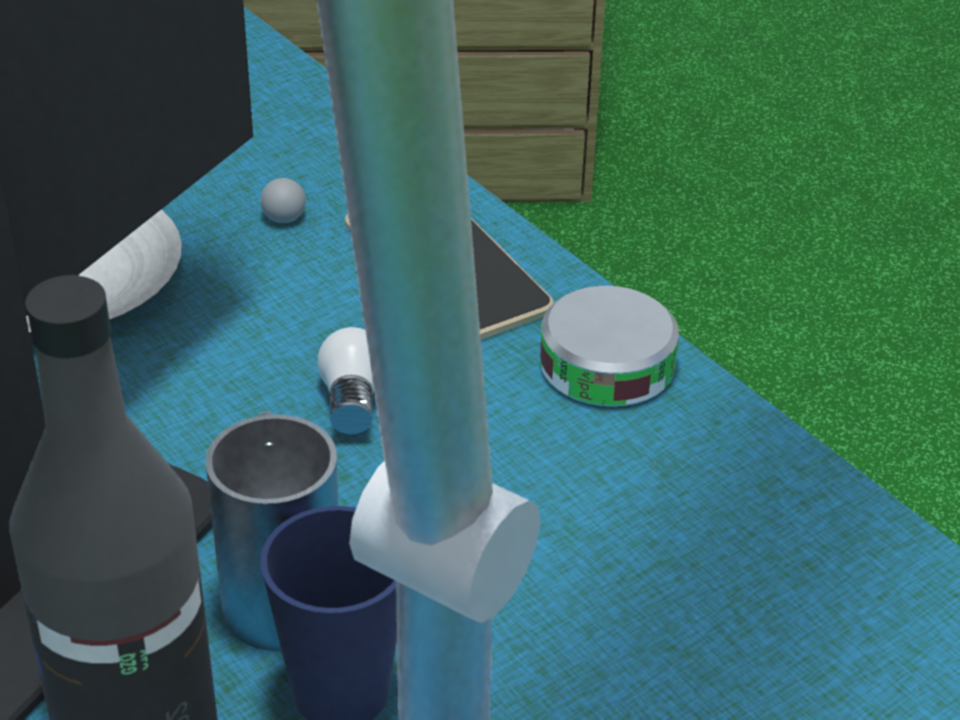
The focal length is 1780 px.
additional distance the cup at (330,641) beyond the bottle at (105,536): 13 cm
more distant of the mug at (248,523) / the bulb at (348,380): the bulb
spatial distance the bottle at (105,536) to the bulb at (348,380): 35 cm
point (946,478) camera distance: 212 cm
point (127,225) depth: 97 cm
